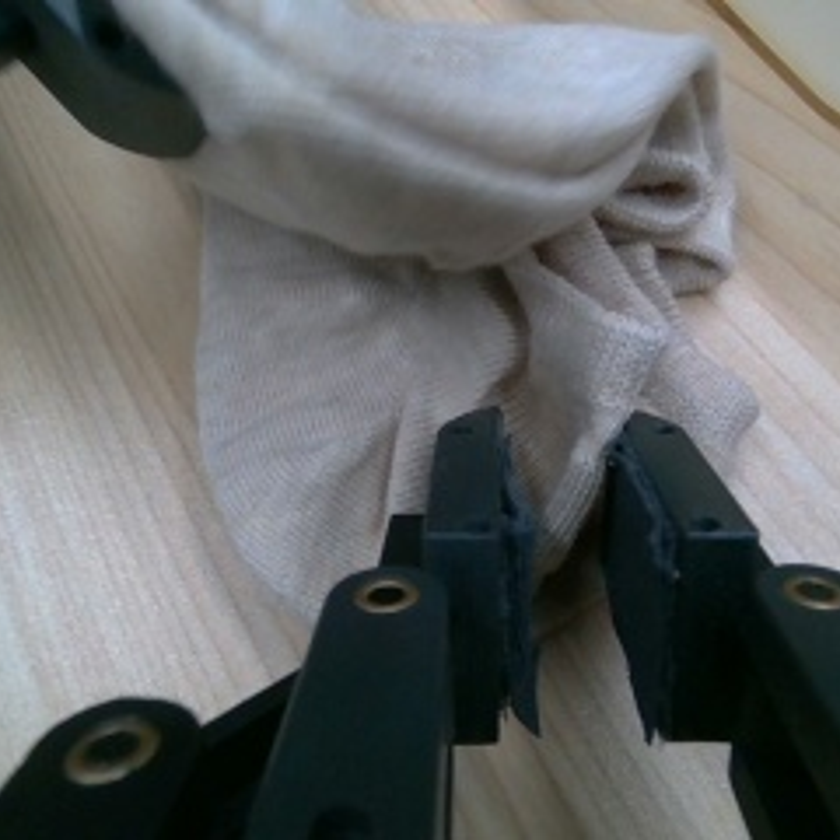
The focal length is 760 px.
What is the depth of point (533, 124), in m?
0.086
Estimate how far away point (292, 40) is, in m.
0.077
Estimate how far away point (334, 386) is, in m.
0.104
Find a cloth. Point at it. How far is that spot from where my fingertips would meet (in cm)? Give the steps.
Where the fingertips would meet: at (549, 464), depth ≈ 11.2 cm
Cloth: at (460, 176), depth ≈ 8.6 cm
Ahead = object depth - fingertip depth = 8.6 - 11.2 = -2.6 cm
Right of the fingertips ≈ -1.2 cm
Down from the fingertips ≈ -3.4 cm
Straight-line distance = sqrt(ahead^2 + right^2 + down^2) = sqrt((-2.6)^2 + (-1.2)^2 + (-3.4)^2) = 4.4 cm
